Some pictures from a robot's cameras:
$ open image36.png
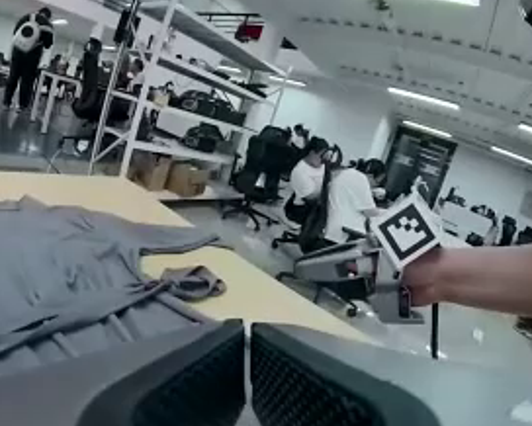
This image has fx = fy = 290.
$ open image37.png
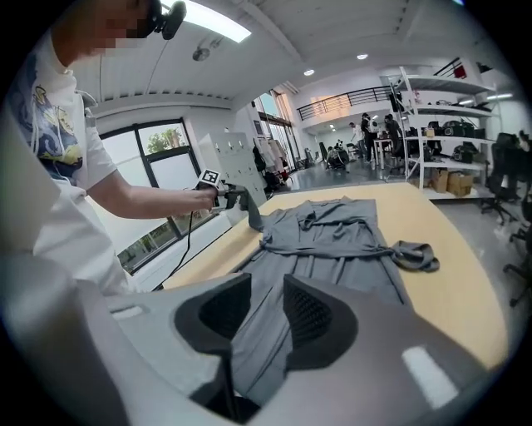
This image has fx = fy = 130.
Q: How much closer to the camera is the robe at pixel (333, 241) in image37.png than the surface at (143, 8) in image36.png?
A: 1.85 meters
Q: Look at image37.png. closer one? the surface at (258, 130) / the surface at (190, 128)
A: the surface at (190, 128)
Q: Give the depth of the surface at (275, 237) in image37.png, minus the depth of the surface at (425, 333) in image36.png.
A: -1.79 meters
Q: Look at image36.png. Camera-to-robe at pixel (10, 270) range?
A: around 0.37 meters
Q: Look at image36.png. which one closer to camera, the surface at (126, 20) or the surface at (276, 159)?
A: the surface at (126, 20)
